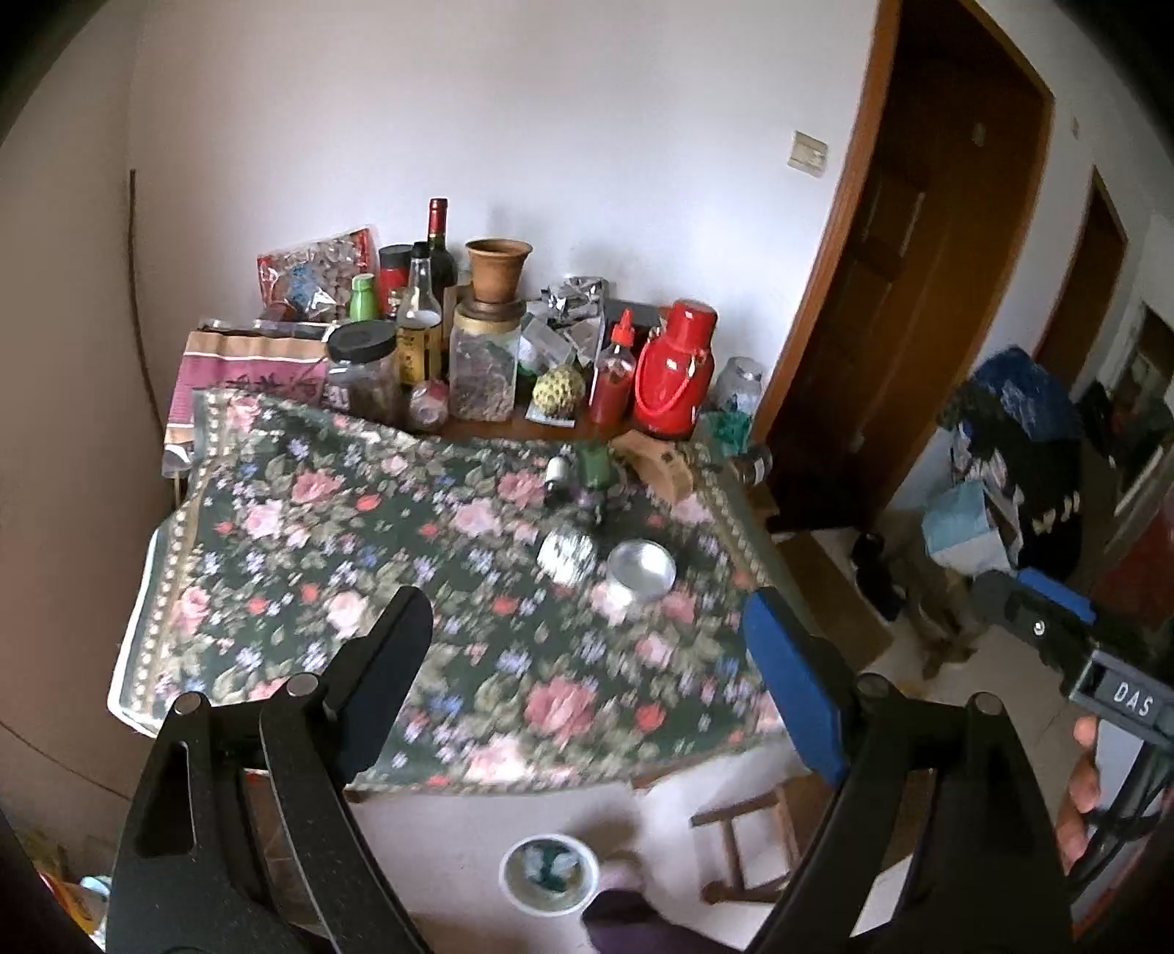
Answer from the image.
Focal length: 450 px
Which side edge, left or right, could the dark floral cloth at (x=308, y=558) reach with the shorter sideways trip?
left

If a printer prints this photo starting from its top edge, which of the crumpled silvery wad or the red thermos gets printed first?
the red thermos

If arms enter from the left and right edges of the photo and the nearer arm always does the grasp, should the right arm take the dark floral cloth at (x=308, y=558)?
no

